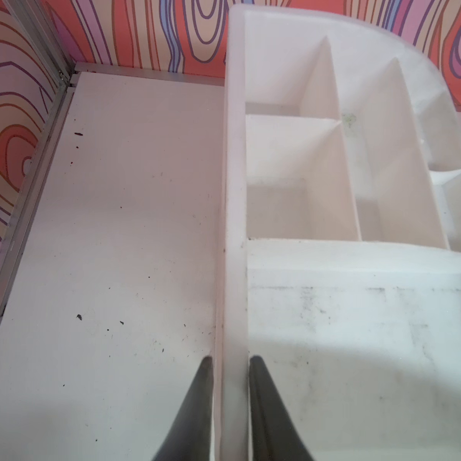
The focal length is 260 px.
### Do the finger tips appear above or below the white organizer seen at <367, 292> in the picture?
In the picture, the finger tips are below the white organizer seen at <367, 292>.

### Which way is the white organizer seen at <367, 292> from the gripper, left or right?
Right, that's it.

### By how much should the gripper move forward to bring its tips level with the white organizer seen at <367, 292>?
Estimated 2.4 inches.

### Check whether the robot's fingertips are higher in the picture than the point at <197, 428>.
Yes.

